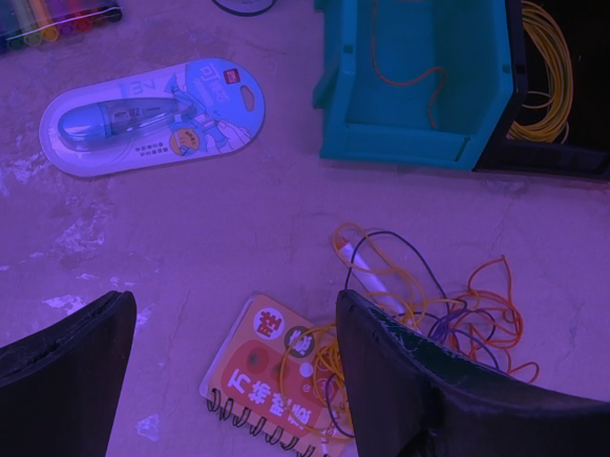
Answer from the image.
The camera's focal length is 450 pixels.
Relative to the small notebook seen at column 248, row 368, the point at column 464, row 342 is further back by 0.054 meters.
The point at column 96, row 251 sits 0.305 meters from the camera.
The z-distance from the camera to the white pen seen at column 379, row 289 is 0.349 meters.
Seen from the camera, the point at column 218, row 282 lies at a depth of 0.323 meters.
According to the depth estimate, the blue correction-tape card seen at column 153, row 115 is 0.316 meters from the camera.
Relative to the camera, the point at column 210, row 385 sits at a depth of 0.298 meters.
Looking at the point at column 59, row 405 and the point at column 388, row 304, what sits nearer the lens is the point at column 59, row 405.
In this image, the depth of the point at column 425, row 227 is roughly 0.371 meters.
